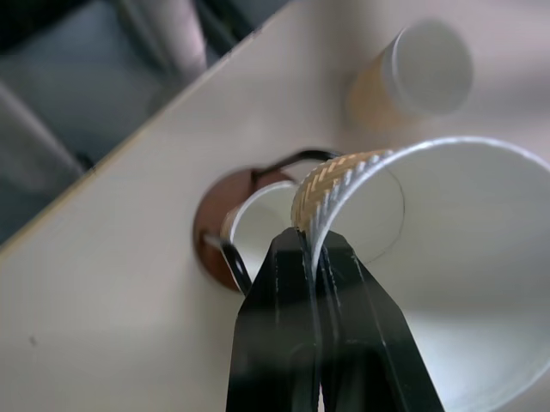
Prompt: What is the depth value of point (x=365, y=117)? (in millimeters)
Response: Approx. 306mm

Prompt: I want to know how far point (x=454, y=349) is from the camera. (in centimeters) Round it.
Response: Approx. 9cm

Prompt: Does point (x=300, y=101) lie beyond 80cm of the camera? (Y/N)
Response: N

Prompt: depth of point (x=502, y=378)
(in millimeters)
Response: Approx. 83mm

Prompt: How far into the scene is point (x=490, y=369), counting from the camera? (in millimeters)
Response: Approx. 85mm

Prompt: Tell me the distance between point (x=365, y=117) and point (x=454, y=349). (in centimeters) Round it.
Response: Approx. 25cm

